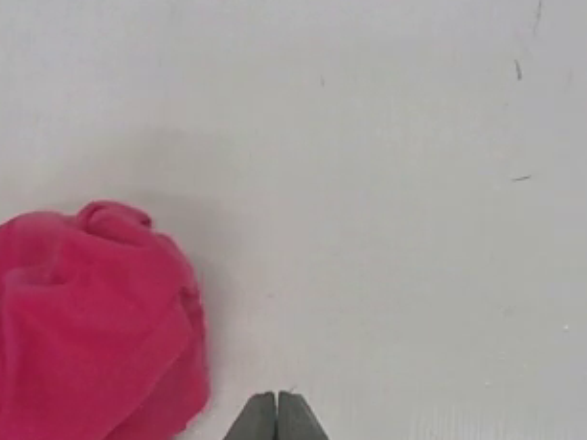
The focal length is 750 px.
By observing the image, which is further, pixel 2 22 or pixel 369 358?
pixel 2 22

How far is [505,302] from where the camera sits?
1.369 feet

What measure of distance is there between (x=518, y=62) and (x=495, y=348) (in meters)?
0.17

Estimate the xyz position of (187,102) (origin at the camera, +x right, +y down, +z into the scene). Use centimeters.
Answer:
(-6.6, -7.1, 47.6)

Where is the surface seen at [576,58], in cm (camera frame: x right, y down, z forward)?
(16.7, -9.4, 46.0)

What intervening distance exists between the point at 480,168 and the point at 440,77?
0.06m

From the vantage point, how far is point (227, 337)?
425 mm

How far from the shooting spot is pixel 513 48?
46.6cm

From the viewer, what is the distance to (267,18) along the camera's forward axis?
0.49 metres

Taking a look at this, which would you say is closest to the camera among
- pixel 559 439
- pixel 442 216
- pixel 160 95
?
pixel 559 439

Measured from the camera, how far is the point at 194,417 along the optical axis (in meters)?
0.41

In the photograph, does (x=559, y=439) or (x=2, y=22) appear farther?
(x=2, y=22)

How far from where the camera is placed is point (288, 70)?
0.48 m

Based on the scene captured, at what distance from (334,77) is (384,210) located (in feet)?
0.29

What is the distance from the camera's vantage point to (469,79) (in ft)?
1.52

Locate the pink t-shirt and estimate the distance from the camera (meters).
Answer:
(50, 342), 0.335 meters

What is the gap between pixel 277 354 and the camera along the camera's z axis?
419 mm

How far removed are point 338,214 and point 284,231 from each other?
0.03 m
